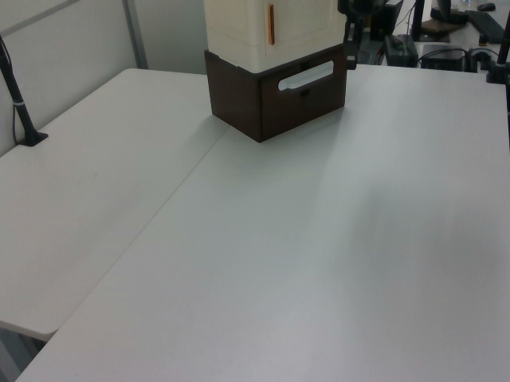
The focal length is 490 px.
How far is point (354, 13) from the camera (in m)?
0.966
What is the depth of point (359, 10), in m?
0.961
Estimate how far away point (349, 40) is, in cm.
97.9
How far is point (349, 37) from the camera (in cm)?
97.9
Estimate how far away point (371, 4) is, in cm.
96.3
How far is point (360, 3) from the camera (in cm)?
95.3
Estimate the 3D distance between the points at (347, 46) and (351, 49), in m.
0.027
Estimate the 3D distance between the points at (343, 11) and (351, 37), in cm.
5.5
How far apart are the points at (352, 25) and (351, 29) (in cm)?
0.6
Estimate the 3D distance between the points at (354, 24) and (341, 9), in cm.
4.0
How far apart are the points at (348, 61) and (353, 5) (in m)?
0.131
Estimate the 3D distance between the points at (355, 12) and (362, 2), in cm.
2.3
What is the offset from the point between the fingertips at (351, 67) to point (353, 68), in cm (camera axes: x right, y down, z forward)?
0.1, 0.5, -1.3
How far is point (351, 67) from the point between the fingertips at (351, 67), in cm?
1.5
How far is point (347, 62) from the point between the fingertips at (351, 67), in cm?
1.8
